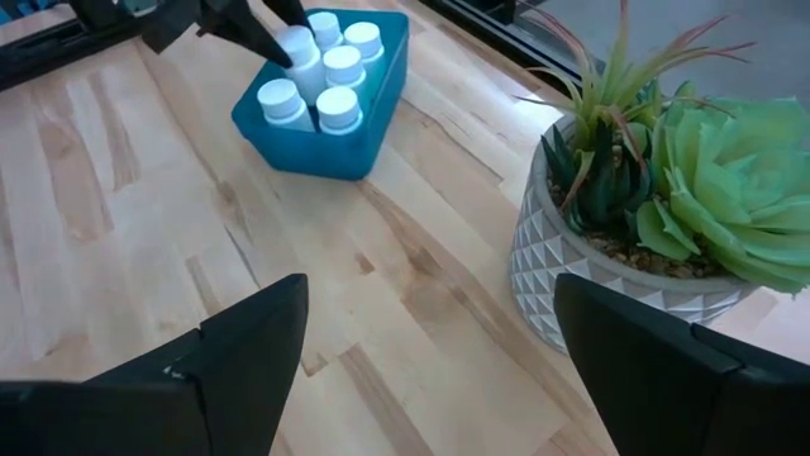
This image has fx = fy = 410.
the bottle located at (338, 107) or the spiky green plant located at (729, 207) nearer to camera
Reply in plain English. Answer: I'd say the spiky green plant.
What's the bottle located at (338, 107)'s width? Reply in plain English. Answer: Approximately 0.035 meters.
